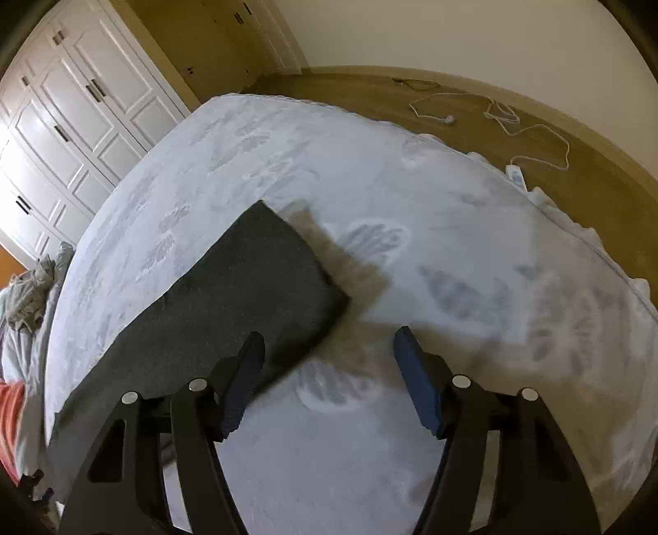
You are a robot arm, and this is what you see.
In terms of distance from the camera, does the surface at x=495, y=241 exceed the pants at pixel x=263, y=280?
no

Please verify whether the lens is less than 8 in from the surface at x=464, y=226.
yes

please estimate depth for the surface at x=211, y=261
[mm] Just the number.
187

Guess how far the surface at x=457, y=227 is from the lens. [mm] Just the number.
130

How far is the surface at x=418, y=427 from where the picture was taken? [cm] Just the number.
8.7

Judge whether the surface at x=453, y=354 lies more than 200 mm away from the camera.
no

